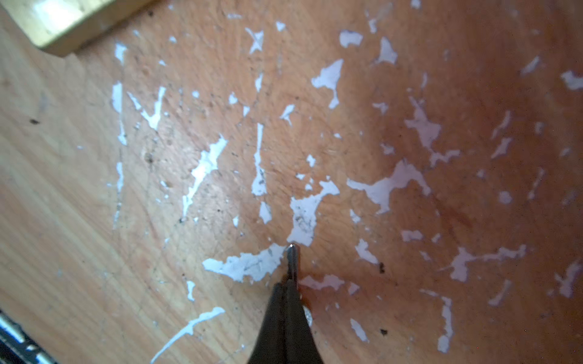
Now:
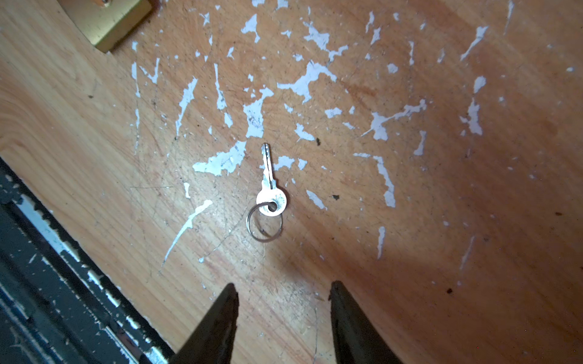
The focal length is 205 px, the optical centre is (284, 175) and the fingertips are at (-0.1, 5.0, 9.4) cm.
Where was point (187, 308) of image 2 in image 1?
out of view
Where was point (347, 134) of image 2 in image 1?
[420, 265]
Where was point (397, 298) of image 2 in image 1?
out of view
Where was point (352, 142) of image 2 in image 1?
[423, 276]
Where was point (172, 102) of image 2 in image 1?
[181, 166]
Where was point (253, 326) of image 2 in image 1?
out of view
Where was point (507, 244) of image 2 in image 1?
out of view
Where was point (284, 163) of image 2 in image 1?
[330, 283]
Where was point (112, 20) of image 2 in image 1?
[78, 7]
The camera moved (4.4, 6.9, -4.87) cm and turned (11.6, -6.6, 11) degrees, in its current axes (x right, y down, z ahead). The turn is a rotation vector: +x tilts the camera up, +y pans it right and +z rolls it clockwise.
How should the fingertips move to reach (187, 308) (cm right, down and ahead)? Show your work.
Match in image 1: out of view, so can't triangulate
Depth by eye ≈ 13.9 cm
Right of the camera ≈ -6.6 cm
Down from the camera ≈ 8.5 cm
From the fingertips = (right, down, depth) - fingertips = (-6.6, 8.5, 13.9) - (-0.1, 5.0, 9.4) = (-6.5, 3.5, 4.5) cm
Between the fingers? no
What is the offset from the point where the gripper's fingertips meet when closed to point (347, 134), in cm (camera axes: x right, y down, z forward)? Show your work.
Match in image 1: (420, 265)
Lens distortion: small
With the camera's turn undone = (420, 265) rotated by (-11.6, 6.6, -11) degrees = (499, 295)
Shift in y = 295 - 134 = 161 px
Pixels from centre = 295 - 175 = 120 px
Depth = (focal length × move down - pixels from centre × move ahead) / shift = (205 × 6.9 - 120 × (-4.87)) / 161 = (1414.5 - (-584.4)) / 161 = 1998.9 / 161 = 12.4 cm
Right of the camera = (x - centre x) × depth / focal length = (347 - 284) × 12.4 / 205 = 3.8 cm
Down from the camera = (y - centre y) × depth / focal length = (134 - 175) × 12.4 / 205 = -2.5 cm
From the fingertips = (right, down, depth) - fingertips = (3.8, -2.5, 12.4) - (-0.1, 5.0, 9.4) = (3.9, -7.5, 3.0) cm
Between the fingers? no
